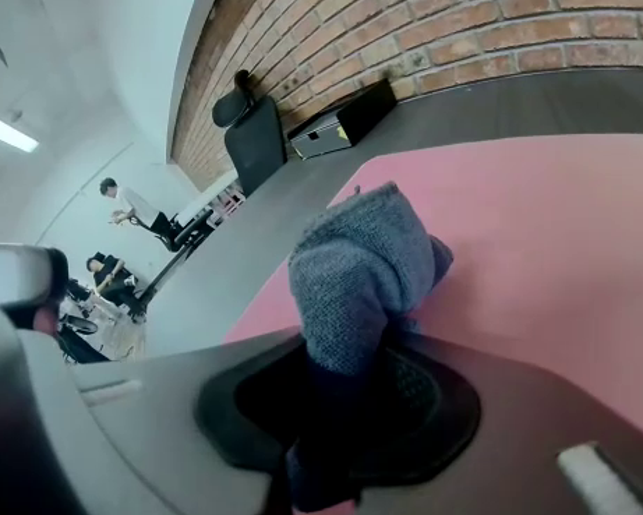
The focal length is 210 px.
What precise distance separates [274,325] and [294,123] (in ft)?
2.790

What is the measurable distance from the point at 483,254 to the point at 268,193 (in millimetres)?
455

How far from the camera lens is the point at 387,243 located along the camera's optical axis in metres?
0.089

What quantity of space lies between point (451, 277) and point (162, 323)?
17.42 inches

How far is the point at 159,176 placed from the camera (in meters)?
3.213

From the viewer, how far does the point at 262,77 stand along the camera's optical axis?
0.655 metres

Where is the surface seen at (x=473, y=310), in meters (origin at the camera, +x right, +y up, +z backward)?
(0.086, -0.033, -0.104)

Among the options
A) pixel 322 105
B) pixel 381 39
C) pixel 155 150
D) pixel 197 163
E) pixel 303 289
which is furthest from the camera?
pixel 155 150

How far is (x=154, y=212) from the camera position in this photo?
7.377ft

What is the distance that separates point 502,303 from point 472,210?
0.083 m

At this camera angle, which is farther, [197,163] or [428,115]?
[197,163]

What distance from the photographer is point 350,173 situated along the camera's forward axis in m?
0.312

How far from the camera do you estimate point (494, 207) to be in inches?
5.11

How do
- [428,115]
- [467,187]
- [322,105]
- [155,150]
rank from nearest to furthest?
[467,187], [428,115], [322,105], [155,150]

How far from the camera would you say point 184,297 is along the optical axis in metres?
0.351

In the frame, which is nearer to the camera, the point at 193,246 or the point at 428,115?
the point at 428,115

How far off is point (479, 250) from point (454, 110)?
31.1cm

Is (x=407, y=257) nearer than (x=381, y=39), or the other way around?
(x=407, y=257)

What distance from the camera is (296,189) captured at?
1.300 ft

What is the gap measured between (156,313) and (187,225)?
0.823m

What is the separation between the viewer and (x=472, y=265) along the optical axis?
0.119 meters

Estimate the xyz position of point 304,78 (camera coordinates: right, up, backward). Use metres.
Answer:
(-0.071, 0.598, -0.565)

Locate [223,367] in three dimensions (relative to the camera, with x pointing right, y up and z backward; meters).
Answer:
(-0.032, -0.037, -0.065)
